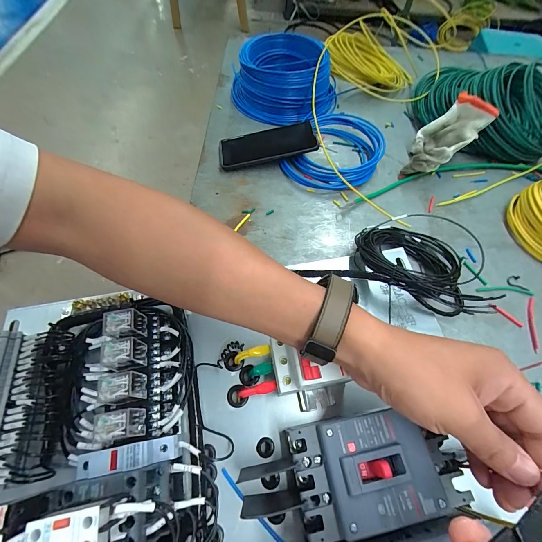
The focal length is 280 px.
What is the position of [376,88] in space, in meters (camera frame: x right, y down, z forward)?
(0.240, -0.416, 0.634)

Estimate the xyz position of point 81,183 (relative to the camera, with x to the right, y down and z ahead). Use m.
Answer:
(-0.139, -0.064, 0.206)

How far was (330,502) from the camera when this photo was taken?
0.212 meters

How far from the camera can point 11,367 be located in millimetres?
266

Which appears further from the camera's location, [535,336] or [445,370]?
[535,336]

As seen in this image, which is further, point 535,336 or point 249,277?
point 535,336

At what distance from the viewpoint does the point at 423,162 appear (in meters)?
0.455

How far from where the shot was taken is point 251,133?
1.620 ft

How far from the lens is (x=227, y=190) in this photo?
1.452 ft

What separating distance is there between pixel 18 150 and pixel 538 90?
0.777 metres

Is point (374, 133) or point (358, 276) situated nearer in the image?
point (358, 276)

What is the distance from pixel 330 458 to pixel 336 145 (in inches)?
19.58

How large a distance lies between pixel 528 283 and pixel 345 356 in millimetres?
360

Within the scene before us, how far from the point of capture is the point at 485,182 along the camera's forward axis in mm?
485

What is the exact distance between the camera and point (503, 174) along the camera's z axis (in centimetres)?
49.8

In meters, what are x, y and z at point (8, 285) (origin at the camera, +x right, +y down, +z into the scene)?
(-0.957, 0.054, 1.024)

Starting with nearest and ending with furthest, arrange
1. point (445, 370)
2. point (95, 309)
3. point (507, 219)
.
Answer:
point (445, 370)
point (95, 309)
point (507, 219)

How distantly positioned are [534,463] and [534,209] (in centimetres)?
41.1

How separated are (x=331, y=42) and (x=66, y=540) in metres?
0.804

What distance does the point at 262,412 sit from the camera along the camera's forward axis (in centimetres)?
29.0

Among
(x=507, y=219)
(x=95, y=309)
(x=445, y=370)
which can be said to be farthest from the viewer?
(x=507, y=219)

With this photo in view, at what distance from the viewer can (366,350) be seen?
0.195 meters

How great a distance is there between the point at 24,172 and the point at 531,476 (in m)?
0.385
